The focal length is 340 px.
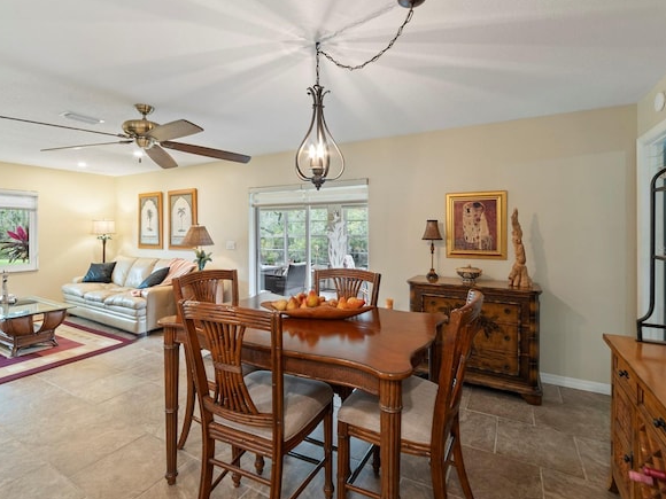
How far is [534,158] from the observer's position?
319 centimetres

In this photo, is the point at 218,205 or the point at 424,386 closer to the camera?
the point at 424,386

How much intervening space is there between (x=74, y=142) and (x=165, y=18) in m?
3.26

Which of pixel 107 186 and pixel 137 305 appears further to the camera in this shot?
pixel 107 186

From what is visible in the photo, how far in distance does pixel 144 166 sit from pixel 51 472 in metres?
4.70

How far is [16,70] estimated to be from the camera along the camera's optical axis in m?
2.31

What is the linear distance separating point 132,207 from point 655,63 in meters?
7.19

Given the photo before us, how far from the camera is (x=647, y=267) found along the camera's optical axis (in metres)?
2.67

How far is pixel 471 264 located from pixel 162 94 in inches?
126

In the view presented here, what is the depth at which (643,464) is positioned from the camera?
4.55 feet

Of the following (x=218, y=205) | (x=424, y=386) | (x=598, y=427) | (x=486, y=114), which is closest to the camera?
(x=424, y=386)

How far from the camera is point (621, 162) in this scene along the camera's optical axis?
2879mm

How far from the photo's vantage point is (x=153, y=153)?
10.1 ft

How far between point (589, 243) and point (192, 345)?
3.30m

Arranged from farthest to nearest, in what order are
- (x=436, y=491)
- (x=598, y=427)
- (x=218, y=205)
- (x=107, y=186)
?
(x=107, y=186)
(x=218, y=205)
(x=598, y=427)
(x=436, y=491)

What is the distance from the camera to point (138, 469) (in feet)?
6.70

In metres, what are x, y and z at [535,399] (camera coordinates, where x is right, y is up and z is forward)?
(1.66, -1.23, 2.78)

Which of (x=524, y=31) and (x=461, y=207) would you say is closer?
(x=524, y=31)

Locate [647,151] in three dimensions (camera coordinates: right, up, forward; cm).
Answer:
(252, 78, 271)

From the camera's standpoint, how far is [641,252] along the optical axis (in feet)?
8.94

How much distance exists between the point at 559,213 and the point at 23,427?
4662mm

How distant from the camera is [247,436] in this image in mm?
1533

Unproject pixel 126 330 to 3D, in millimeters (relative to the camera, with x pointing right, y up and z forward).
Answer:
(-2823, -1116, 4656)
